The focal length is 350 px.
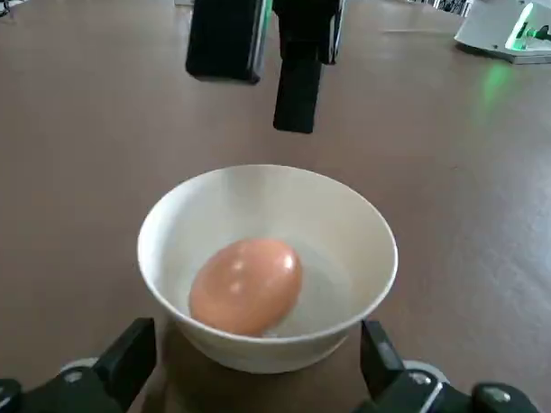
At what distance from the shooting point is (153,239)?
164 millimetres

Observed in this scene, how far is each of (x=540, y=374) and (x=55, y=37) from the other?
0.761m

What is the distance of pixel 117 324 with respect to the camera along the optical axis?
17.6 cm

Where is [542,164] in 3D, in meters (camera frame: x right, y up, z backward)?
(0.263, 0.041, -0.339)

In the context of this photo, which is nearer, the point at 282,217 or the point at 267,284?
the point at 267,284

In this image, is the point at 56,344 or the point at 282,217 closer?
the point at 56,344

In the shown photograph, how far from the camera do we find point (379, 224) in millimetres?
175

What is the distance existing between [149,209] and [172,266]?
8.5 centimetres

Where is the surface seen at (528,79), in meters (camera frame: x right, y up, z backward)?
(0.415, 0.209, -0.569)

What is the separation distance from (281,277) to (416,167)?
20.9cm

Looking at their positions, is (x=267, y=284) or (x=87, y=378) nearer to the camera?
(x=87, y=378)

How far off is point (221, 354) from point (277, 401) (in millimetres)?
34

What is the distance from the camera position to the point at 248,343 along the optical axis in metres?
0.125

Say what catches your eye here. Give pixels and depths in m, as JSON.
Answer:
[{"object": "bowl", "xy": [335, 251], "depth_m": 0.202}, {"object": "egg", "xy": [247, 286], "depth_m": 0.162}]

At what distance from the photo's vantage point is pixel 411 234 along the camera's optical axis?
245 mm

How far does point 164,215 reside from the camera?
0.175 m

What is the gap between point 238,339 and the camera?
0.124 meters

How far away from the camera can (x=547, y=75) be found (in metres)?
0.596
